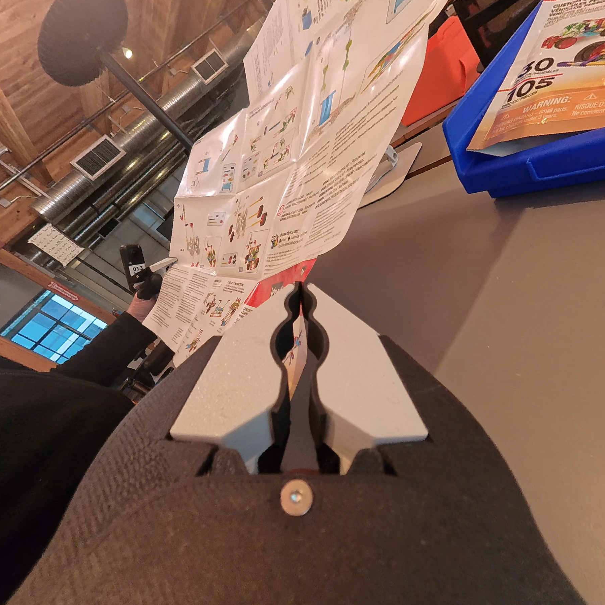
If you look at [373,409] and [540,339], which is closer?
[373,409]

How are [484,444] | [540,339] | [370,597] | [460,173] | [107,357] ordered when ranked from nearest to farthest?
1. [370,597]
2. [484,444]
3. [540,339]
4. [460,173]
5. [107,357]

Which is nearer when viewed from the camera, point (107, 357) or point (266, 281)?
point (266, 281)

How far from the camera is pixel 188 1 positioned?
4.479m

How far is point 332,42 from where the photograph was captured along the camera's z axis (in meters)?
0.249

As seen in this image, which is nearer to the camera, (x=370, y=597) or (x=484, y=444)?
(x=370, y=597)

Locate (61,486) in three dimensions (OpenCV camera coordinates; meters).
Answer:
(-0.233, 0.178, 0.255)

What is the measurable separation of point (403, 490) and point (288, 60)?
72.4 cm

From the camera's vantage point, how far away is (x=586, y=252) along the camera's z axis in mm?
205

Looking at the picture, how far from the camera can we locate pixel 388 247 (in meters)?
0.397

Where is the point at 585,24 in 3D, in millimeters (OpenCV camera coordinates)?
(269, -264, 270)

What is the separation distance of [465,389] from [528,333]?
0.195 ft

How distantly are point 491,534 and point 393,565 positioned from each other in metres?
0.018

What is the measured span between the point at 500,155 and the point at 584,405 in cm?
23.4

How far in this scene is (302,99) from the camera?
0.271 metres

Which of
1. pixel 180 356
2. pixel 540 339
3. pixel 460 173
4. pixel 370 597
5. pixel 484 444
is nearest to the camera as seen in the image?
pixel 370 597

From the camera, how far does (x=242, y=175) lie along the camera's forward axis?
14.13 inches

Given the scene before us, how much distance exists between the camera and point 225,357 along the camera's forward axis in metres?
0.085

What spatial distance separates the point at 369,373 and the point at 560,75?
35.8 cm

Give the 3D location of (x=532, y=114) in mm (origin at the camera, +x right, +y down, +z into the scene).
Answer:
(203, -166, 247)

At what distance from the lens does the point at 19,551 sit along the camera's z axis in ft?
0.698

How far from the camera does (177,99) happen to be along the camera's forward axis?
4.796 metres

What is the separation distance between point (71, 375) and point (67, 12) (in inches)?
47.40
